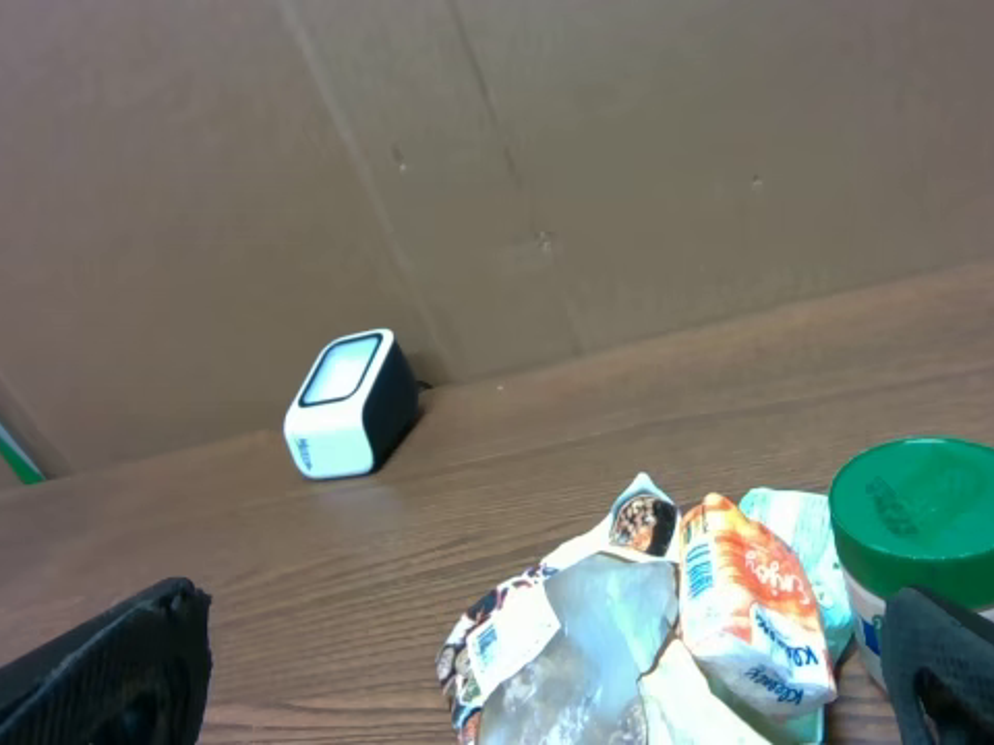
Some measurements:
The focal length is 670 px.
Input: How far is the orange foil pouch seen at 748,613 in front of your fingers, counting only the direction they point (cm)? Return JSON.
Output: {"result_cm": 11.4}
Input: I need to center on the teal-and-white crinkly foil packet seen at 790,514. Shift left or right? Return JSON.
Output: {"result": "right"}
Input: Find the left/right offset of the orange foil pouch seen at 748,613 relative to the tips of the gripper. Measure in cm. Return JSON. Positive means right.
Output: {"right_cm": 6.7}
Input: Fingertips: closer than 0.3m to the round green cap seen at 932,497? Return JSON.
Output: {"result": true}
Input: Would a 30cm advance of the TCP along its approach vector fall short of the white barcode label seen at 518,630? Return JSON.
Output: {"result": false}
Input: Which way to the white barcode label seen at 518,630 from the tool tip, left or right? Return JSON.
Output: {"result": "left"}
